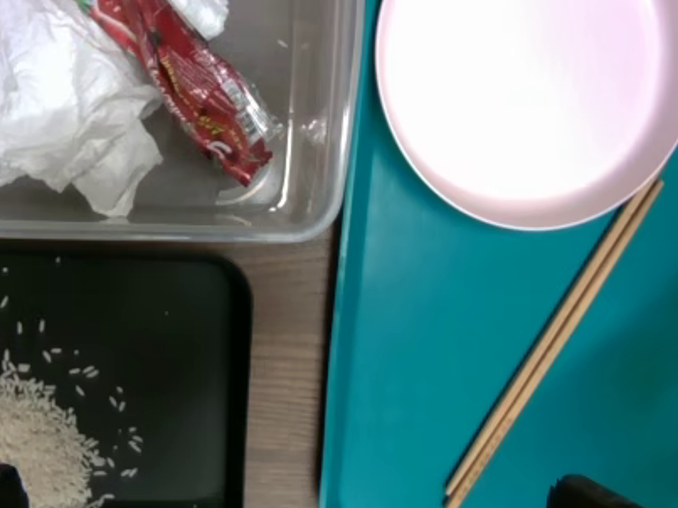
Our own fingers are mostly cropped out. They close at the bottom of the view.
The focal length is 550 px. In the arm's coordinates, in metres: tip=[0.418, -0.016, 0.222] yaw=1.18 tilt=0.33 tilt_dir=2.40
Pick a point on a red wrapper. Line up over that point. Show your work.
Red wrapper: pixel (214, 105)
Going straight down, the gripper lands at: (242, 305)
Offset right in the image ≈ -0.015 m
Offset up in the image ≈ 0.104 m
Image right, in the arm's axes = (cos(yaw), sin(yaw)) = (cos(1.18), sin(1.18)) = (0.381, 0.925)
Image up, in the arm's axes = (-sin(yaw), cos(yaw)) = (-0.925, 0.381)
Move = offset right × image right + offset up × image up = -0.015 × (0.381, 0.925) + 0.104 × (-0.925, 0.381) = (-0.102, 0.026) m
Target = tip + move = (0.418, -0.016) + (-0.102, 0.026) = (0.316, 0.010) m
Distance to move = √((-0.102)² + 0.026²) = 0.105 m
Lined up before the move (within 0.02 m)? 0.105 ≥ 0.02, so no
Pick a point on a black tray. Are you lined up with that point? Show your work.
Black tray: pixel (150, 312)
Going straight down, the gripper lands at: (242, 305)
Offset right in the image ≈ -0.053 m
Offset up in the image ≈ -0.003 m
Image right, in the arm's axes = (cos(yaw), sin(yaw)) = (cos(1.18), sin(1.18)) = (0.381, 0.925)
Image up, in the arm's axes = (-sin(yaw), cos(yaw)) = (-0.925, 0.381)
Move = offset right × image right + offset up × image up = -0.053 × (0.381, 0.925) + (-0.003) × (-0.925, 0.381) = (-0.017, -0.050) m
Target = tip + move = (0.418, -0.016) + (-0.017, -0.050) = (0.401, -0.066) m
Distance to move = √((-0.017)² + (-0.050)²) = 0.053 m
Lined up (within 0.02 m)? 0.053 ≥ 0.02, so no
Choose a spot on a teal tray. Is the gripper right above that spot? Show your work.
Teal tray: pixel (655, 411)
Going straight down, the gripper lands at: (242, 305)
Offset right in the image ≈ 0.270 m
Offset up in the image ≈ -0.073 m
Image right, in the arm's axes = (cos(yaw), sin(yaw)) = (cos(1.18), sin(1.18)) = (0.381, 0.925)
Image up, in the arm's axes = (-sin(yaw), cos(yaw)) = (-0.925, 0.381)
Move = offset right × image right + offset up × image up = 0.270 × (0.381, 0.925) + (-0.073) × (-0.925, 0.381) = (0.170, 0.222) m
Target = tip + move = (0.418, -0.016) + (0.170, 0.222) = (0.588, 0.206) m
Distance to move = √(0.170² + 0.222²) = 0.280 m
Lined up (within 0.02 m)? 0.280 ≥ 0.02, so no
